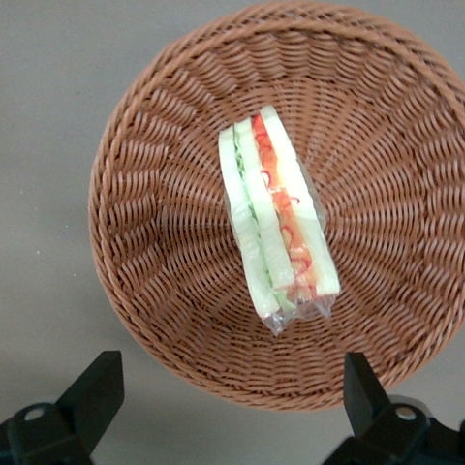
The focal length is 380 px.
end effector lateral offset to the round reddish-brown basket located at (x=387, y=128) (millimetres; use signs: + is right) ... 109
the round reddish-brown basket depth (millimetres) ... 291
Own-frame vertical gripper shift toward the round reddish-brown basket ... up
